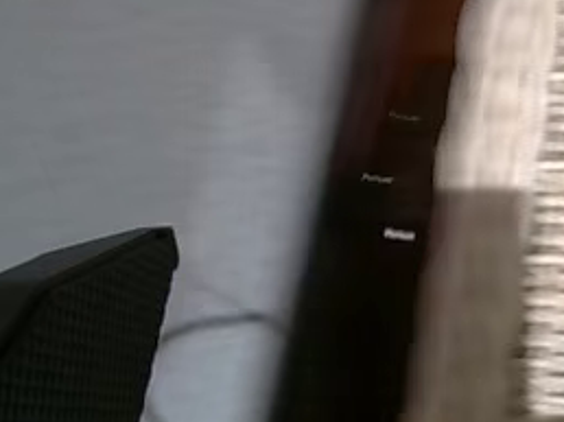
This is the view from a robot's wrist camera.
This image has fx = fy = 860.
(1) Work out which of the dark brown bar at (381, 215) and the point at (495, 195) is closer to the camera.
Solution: the point at (495, 195)
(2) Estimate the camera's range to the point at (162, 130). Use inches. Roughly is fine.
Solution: 24 inches
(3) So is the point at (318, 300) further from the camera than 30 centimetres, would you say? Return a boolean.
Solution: false
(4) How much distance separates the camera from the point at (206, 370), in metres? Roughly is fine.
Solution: 0.57 metres
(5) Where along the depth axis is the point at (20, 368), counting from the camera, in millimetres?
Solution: 83 millimetres
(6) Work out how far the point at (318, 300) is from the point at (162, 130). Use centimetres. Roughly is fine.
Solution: 42 centimetres
